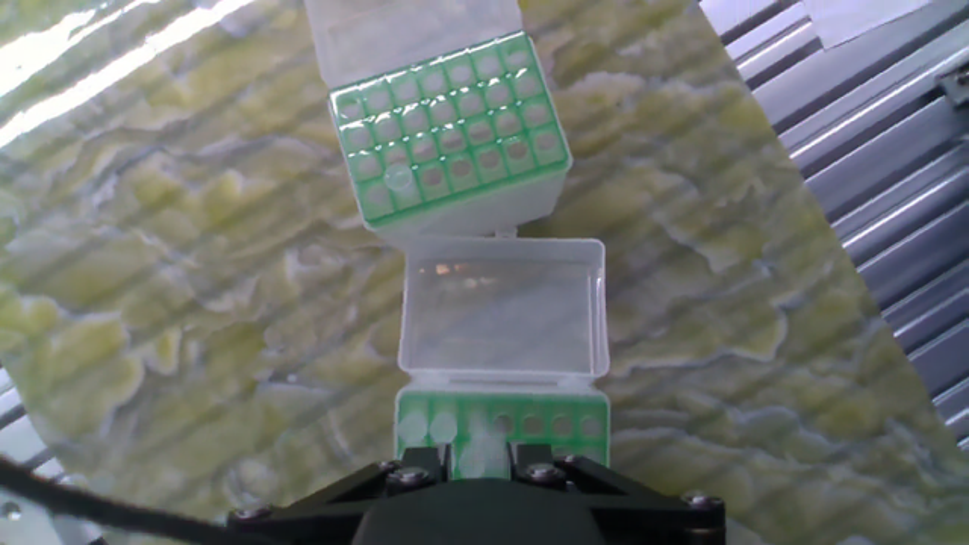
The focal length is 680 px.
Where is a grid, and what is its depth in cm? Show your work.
Location: (448, 127)
Edges: (347, 162), (549, 100)
Size in pixels = √((549 - 347)² + (162 - 100)²) = 211 px
Real size ≈ 12.2 cm
Depth = focal length × real size / size in pixels = 680 × 12.2 / 211 = 39.3 cm
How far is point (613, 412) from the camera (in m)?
0.528
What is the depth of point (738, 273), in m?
0.529
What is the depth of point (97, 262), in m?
0.529
